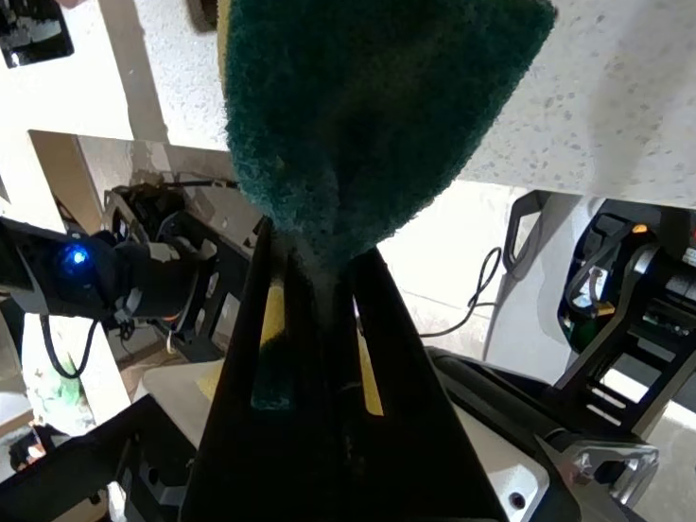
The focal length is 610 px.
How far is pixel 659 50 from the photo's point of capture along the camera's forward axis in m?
0.253

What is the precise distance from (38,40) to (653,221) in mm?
922

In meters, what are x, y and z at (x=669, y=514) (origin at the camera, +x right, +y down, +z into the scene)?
(0.556, 0.445, 1.164)

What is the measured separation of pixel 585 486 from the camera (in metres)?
0.450

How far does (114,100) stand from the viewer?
0.653 metres

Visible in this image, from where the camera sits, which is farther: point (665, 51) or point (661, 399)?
point (661, 399)

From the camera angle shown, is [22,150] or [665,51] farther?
[22,150]

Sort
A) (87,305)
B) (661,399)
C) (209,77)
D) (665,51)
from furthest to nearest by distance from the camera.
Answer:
(661,399)
(87,305)
(209,77)
(665,51)

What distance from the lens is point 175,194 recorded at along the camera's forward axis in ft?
8.257

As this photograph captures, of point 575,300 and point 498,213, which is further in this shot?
point 498,213

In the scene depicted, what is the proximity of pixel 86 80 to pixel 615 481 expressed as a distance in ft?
2.511

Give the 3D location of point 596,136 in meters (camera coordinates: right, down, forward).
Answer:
(0.107, -0.055, 0.285)

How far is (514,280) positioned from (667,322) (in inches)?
10.25

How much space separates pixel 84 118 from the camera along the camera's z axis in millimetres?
752

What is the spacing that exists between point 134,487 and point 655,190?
0.286 m

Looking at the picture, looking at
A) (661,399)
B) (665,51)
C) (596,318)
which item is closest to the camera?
(665,51)

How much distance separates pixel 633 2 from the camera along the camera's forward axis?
9.91 inches

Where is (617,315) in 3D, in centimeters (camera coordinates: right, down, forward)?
(40.5, 8.2, 100.5)

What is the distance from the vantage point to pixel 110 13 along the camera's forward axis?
1.866 feet

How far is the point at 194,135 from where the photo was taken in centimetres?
55.2

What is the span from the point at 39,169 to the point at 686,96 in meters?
1.155

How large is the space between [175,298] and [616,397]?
652 mm

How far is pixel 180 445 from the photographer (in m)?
0.310
